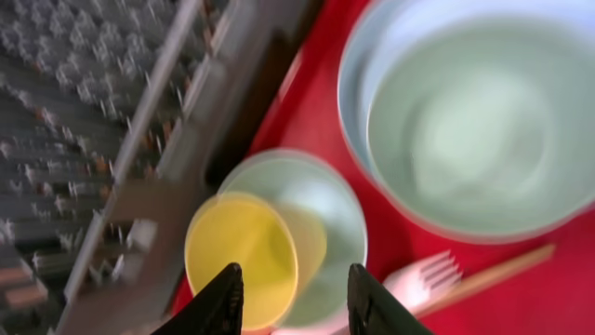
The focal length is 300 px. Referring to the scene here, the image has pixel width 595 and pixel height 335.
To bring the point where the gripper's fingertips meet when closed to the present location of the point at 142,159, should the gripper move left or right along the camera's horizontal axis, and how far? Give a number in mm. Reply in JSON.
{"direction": "left", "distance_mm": 105}

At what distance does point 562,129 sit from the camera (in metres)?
0.181

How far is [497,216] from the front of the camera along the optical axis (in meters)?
0.182

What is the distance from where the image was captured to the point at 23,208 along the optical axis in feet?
1.109

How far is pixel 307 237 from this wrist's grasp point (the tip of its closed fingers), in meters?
0.088

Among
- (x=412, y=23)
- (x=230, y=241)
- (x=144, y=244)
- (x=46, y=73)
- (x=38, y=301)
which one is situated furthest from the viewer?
(x=46, y=73)

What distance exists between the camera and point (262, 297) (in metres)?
0.171

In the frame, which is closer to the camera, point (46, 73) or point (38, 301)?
point (38, 301)

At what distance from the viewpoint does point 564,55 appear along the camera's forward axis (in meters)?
0.184

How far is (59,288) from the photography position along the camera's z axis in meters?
0.292

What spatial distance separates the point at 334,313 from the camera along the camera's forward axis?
0.744 ft

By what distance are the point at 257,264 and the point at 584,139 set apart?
0.672 ft

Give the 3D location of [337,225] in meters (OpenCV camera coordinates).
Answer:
(0.033, 0.045, 0.230)

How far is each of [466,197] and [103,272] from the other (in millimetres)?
265

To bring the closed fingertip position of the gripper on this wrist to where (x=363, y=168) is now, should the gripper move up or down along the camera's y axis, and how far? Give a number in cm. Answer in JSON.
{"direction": "up", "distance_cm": 3.3}

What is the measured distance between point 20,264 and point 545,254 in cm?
44.5

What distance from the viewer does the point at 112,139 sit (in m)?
0.295

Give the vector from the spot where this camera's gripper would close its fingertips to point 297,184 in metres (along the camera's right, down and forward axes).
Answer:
(0.003, -0.021, 0.136)

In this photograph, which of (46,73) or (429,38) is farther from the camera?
(46,73)

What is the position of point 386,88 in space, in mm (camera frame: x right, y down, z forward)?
(67, -57, 221)

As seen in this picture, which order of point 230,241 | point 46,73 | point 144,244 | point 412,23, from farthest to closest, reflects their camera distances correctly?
point 46,73
point 144,244
point 412,23
point 230,241

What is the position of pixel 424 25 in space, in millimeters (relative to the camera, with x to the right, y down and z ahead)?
(94, -102, 217)

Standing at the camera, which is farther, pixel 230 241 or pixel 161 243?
pixel 161 243

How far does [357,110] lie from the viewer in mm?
228

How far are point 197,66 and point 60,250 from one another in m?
0.281

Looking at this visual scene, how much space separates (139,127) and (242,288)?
0.146 meters

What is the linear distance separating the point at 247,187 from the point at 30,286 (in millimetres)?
240
